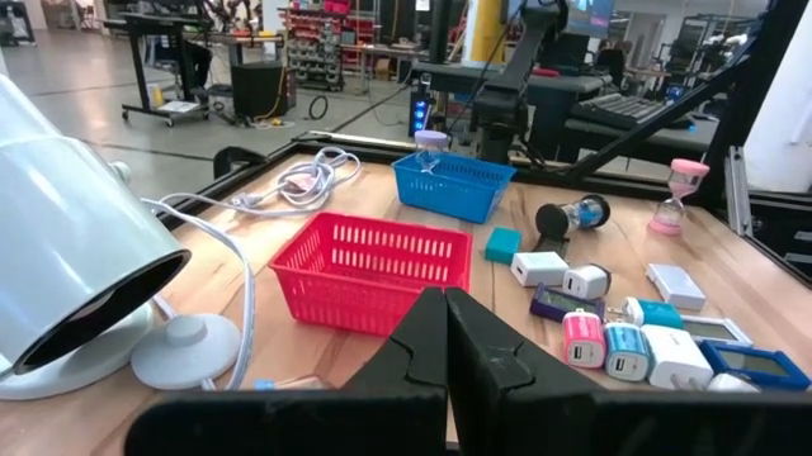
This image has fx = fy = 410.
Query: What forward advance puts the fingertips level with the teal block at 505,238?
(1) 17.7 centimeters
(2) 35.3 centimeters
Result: (2) 35.3 centimeters
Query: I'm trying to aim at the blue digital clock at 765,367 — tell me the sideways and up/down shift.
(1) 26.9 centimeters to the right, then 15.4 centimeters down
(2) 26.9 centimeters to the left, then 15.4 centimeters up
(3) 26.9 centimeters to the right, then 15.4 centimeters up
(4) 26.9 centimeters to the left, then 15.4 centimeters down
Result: (1) 26.9 centimeters to the right, then 15.4 centimeters down
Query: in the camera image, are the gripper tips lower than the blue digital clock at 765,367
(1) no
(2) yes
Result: (1) no
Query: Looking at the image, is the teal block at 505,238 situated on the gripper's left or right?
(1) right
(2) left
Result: (1) right
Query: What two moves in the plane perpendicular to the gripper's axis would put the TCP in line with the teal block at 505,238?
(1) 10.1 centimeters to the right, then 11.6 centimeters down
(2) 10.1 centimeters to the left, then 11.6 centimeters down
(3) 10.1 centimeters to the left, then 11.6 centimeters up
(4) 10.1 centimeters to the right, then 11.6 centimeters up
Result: (1) 10.1 centimeters to the right, then 11.6 centimeters down
